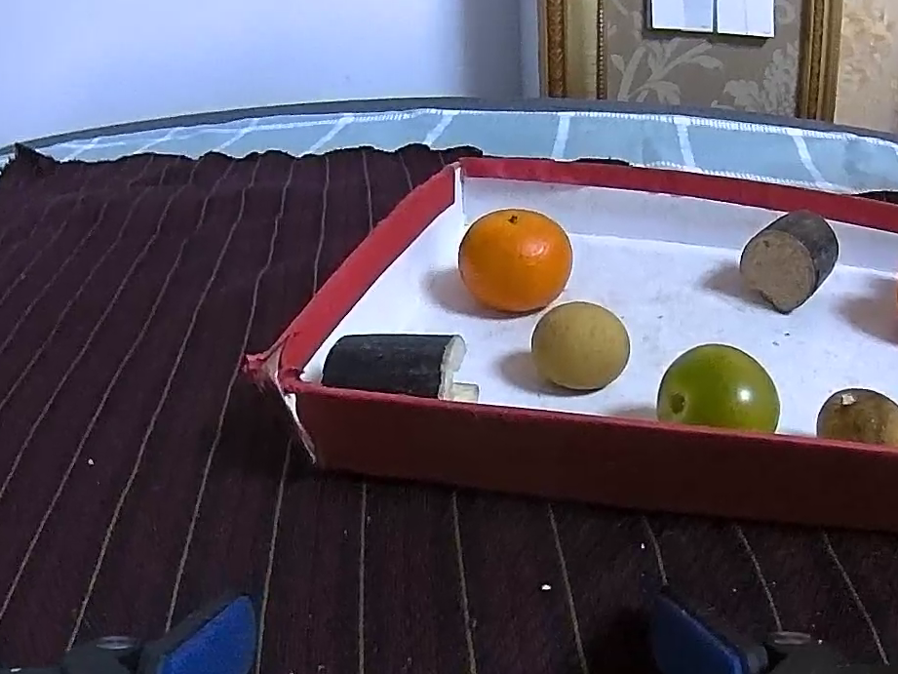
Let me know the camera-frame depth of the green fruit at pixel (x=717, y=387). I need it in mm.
182 mm

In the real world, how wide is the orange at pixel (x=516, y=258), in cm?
4.2 cm

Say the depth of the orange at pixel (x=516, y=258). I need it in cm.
25.8 cm

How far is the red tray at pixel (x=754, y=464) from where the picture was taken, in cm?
16.7 cm

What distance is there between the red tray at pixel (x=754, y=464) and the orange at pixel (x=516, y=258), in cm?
12.5 cm

